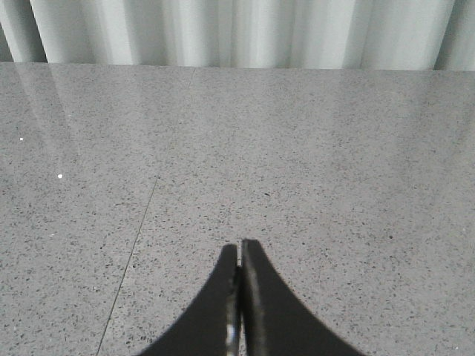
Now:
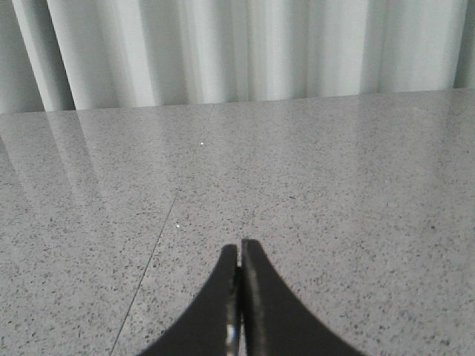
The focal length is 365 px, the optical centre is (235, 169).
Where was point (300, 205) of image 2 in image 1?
[274, 204]
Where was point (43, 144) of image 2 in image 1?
[15, 108]
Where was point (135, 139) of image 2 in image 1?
[112, 108]
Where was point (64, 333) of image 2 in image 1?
[51, 335]
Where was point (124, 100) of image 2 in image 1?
[99, 54]
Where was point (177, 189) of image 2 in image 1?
[155, 176]
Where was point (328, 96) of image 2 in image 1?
[311, 69]
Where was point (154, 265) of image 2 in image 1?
[134, 266]
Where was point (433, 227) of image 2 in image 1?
[391, 236]
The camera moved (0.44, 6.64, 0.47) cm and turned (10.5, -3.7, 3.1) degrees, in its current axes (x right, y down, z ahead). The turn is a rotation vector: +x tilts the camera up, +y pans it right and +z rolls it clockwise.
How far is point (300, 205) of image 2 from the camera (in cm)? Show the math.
Same point in image 1: (274, 204)
Lens distortion: small
With the camera's turn undone = (274, 204) rotated by (-10.5, 3.7, -3.1) degrees = (304, 271)
Disparity in y = 271 - 205 = 66 px
Pixels from centre = 271 - 169 = 102 px
Depth = (focal length * move down - pixels from centre * move ahead) / disparity = (365 * 6.64 - 102 * 0.47) / 66 = (2423.6 - 47.94) / 66 = 2375.66 / 66 = 36.0 cm
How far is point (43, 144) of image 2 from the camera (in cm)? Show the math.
Same point in image 1: (15, 108)
Lens distortion: small
With the camera's turn undone = (15, 108) rotated by (-10.5, 3.7, -3.1) degrees = (47, 187)
Disparity in y = 187 - 144 = 43 px
Pixels from centre = 187 - 169 = 18 px
Depth = (focal length * move down - pixels from centre * move ahead) / disparity = (365 * 6.64 - 18 * 0.47) / 43 = (2423.6 - 8.46) / 43 = 2415.14 / 43 = 56.2 cm
